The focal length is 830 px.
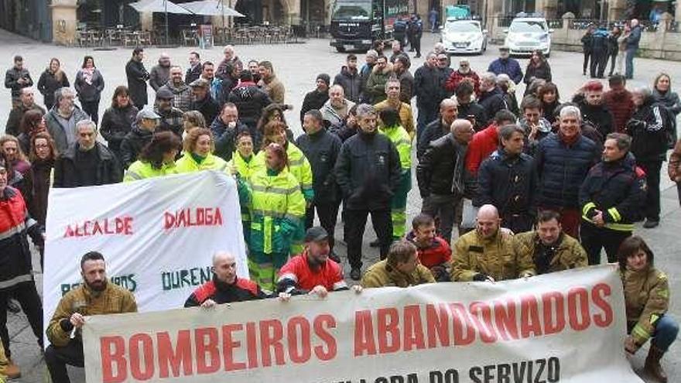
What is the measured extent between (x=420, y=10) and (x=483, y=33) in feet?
64.8

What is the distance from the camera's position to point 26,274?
21.9 ft

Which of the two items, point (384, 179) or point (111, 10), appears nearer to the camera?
point (384, 179)

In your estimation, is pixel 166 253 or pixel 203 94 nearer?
pixel 166 253

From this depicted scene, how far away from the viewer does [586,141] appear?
7535 millimetres

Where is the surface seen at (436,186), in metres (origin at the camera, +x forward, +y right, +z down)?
(8.46, 0.98, -0.05)

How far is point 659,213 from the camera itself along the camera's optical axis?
10.6 meters

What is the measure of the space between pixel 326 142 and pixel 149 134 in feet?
6.56

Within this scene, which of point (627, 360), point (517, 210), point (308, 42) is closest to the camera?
point (627, 360)

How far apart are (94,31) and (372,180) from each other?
33082 mm

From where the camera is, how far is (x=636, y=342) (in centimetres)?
627

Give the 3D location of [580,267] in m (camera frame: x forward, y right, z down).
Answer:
(6.34, 1.82, 0.58)

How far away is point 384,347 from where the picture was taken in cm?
574

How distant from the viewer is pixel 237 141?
8.08 metres

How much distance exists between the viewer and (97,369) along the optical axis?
5.42 metres

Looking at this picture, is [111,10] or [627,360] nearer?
[627,360]

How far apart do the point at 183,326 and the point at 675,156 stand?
5.72 meters

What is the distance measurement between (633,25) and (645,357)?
2219 cm

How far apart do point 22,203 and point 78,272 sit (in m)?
0.74

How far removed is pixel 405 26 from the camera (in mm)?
34562

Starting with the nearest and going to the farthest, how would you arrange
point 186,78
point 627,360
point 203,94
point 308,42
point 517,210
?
point 627,360 < point 517,210 < point 203,94 < point 186,78 < point 308,42

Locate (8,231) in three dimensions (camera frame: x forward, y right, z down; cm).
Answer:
(653, -260, 32)

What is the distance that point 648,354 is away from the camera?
6438mm
